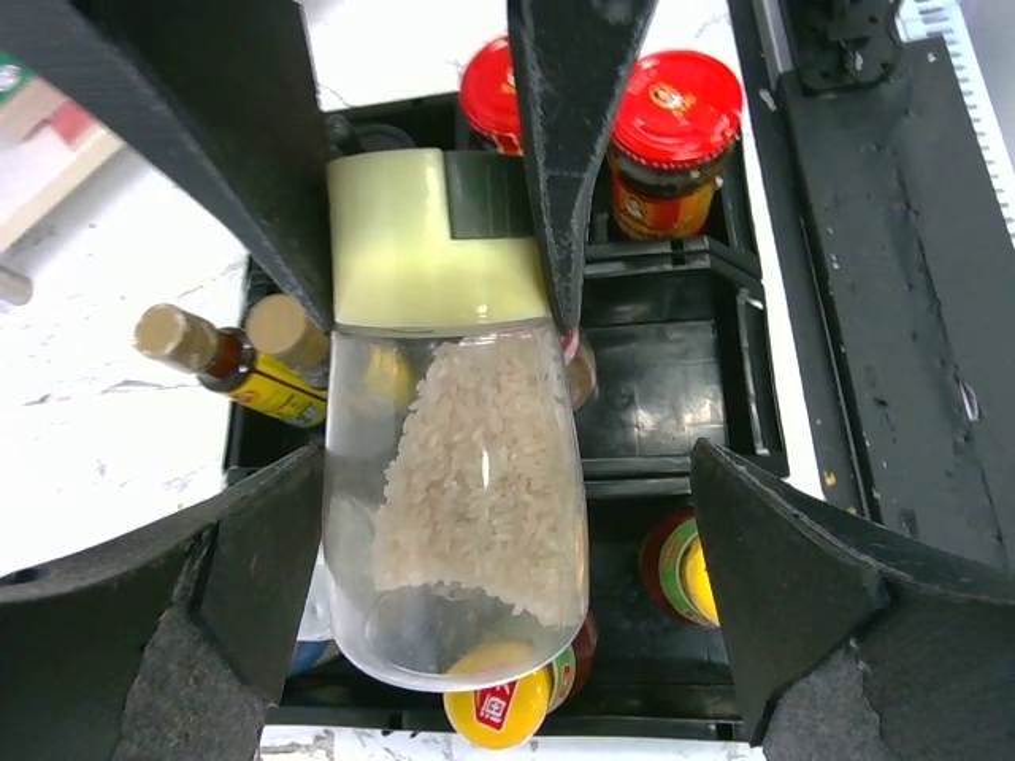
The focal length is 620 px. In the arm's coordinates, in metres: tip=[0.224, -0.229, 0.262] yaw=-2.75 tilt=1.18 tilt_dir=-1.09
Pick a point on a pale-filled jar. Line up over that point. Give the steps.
Pale-filled jar: pixel (455, 531)
Where the gripper would land: (509, 460)
Error right in the image ≈ -0.005 m
Error up in the image ≈ -0.018 m
Image right, in the arm's axes = (cos(yaw), sin(yaw)) = (cos(-2.75), sin(-2.75)) = (-0.924, -0.382)
Image up, in the arm's axes = (-sin(yaw), cos(yaw)) = (0.382, -0.924)
Move = error right × image right + error up × image up = -0.005 × (-0.924, -0.382) + (-0.018) × (0.382, -0.924) = (-0.002, 0.019) m
Target = tip + move = (0.224, -0.229) + (-0.002, 0.019) = (0.222, -0.210) m
Length of the move = √((-0.002)² + 0.019²) = 0.019 m
Lined up before the move (within 0.02 m)? 0.019 < 0.02, so yes
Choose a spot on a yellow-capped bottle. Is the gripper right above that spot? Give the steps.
Yellow-capped bottle: pixel (498, 717)
Where the gripper would land: (509, 460)
Error right in the image ≈ -0.017 m
Error up in the image ≈ -0.069 m
Image right, in the arm's axes = (cos(yaw), sin(yaw)) = (cos(-2.75), sin(-2.75)) = (-0.924, -0.382)
Image up, in the arm's axes = (-sin(yaw), cos(yaw)) = (0.382, -0.924)
Move = error right × image right + error up × image up = -0.017 × (-0.924, -0.382) + (-0.069) × (0.382, -0.924) = (-0.011, 0.070) m
Target = tip + move = (0.224, -0.229) + (-0.011, 0.070) = (0.213, -0.159) m
Length of the move = √((-0.011)² + 0.070²) = 0.071 m
Lined up (within 0.02 m)? 0.071 ≥ 0.02, so no
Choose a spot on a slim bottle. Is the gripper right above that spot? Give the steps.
Slim bottle: pixel (175, 336)
Where the gripper would land: (509, 460)
Error right in the image ≈ -0.179 m
Error up in the image ≈ 0.078 m
Image right, in the arm's axes = (cos(yaw), sin(yaw)) = (cos(-2.75), sin(-2.75)) = (-0.924, -0.382)
Image up, in the arm's axes = (-sin(yaw), cos(yaw)) = (0.382, -0.924)
Move = error right × image right + error up × image up = -0.179 × (-0.924, -0.382) + 0.078 × (0.382, -0.924) = (0.195, -0.004) m
Target = tip + move = (0.224, -0.229) + (0.195, -0.004) = (0.419, -0.233) m
Length of the move = √(0.195² + (-0.004)²) = 0.195 m
Lined up (within 0.02 m)? 0.195 ≥ 0.02, so no
